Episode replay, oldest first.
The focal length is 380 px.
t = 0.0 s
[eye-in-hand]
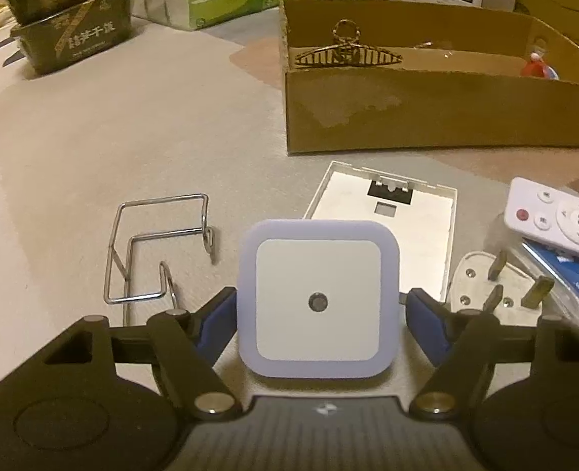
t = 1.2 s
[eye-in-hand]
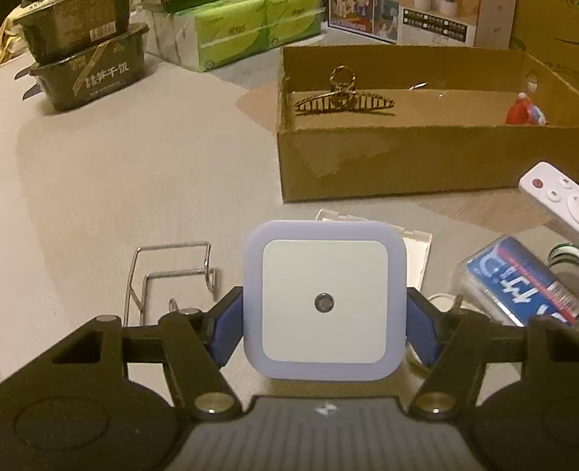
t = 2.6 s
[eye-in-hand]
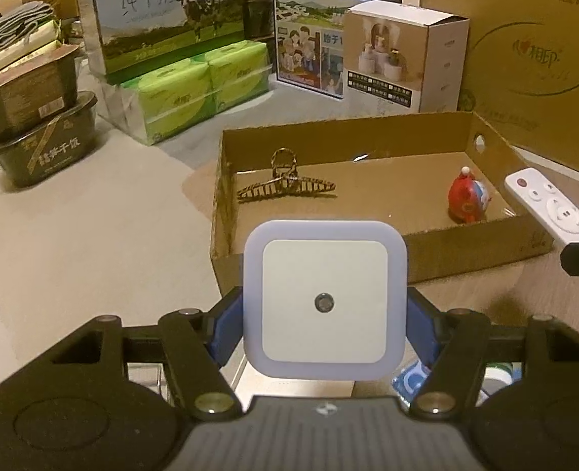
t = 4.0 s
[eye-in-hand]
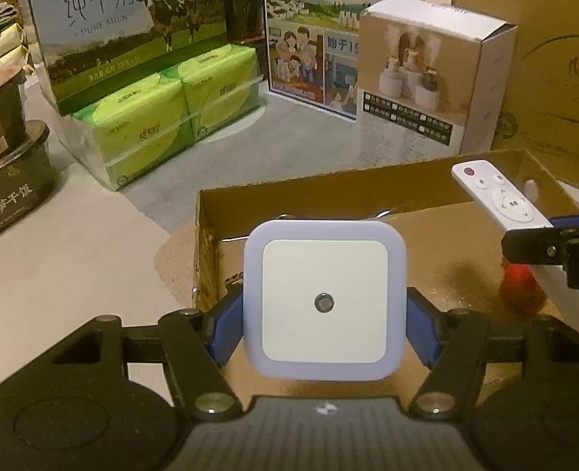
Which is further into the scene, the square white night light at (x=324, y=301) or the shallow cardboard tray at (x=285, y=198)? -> the shallow cardboard tray
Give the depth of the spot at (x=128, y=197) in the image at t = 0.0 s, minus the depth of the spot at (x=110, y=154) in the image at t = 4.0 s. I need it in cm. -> -14.4 centimetres
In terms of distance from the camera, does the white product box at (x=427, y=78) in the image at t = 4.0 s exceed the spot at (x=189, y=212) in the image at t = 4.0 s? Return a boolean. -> false
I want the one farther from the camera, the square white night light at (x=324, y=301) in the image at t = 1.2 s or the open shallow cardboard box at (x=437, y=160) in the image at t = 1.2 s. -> the open shallow cardboard box
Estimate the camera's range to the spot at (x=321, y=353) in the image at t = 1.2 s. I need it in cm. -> 13.6 centimetres
